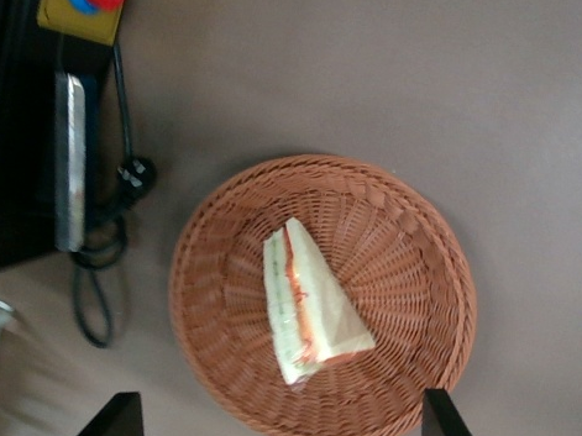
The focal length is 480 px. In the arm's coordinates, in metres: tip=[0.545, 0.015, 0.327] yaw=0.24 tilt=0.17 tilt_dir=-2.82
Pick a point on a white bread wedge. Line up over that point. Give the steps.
White bread wedge: at (308, 306)
Going straight down, the gripper lands at: (383, 235)
Error right in the picture: about -0.057 m
Error up in the picture: about -0.049 m
Picture right, in the arm's axes = (cos(yaw), sin(yaw)) = (cos(0.24), sin(0.24)) = (0.971, 0.238)
Picture up, in the arm's axes = (-sin(yaw), cos(yaw)) = (-0.238, 0.971)
Move = error right * picture right + error up * picture up = -0.057 * (0.971, 0.238) + (-0.049) * (-0.238, 0.971) = (-0.044, -0.061) m
New position = tip + move = (0.545, 0.015) + (-0.044, -0.061) = (0.501, -0.046) m
Distance to move = sqrt((-0.044)^2 + (-0.061)^2) = 0.075 m
Lined up before the move (within 0.02 m)? 0.075 >= 0.02, so no
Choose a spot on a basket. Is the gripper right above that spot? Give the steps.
Basket: at (428, 245)
Going straight down, the gripper lands at: (383, 235)
Error right in the picture: about 0.043 m
Error up in the picture: about -0.005 m
Picture right, in the arm's axes = (cos(yaw), sin(yaw)) = (cos(0.24), sin(0.24)) = (0.971, 0.238)
Picture up, in the arm's axes = (-sin(yaw), cos(yaw)) = (-0.238, 0.971)
Move = error right * picture right + error up * picture up = 0.043 * (0.971, 0.238) + (-0.005) * (-0.238, 0.971) = (0.043, 0.005) m
New position = tip + move = (0.545, 0.015) + (0.043, 0.005) = (0.588, 0.020) m
Distance to move = sqrt(0.043^2 + 0.005^2) = 0.043 m
Lined up (within 0.02 m)? 0.043 >= 0.02, so no
